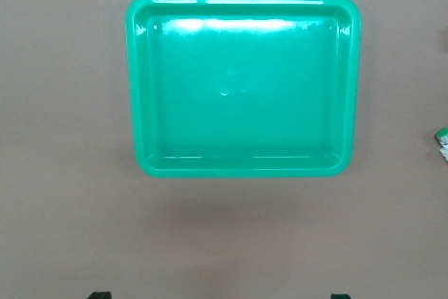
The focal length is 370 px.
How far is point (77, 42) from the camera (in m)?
0.546
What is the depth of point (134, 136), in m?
0.554
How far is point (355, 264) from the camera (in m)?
0.658
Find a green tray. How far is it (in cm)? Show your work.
Pixel: (244, 80)
Edges: (130, 86), (355, 86)
Span in the image = 355 - 130 = 225 px
Real span ≈ 33.0 cm
Depth = focal length × real span / span in the image = 370 × 33.0 / 225 = 54.3 cm
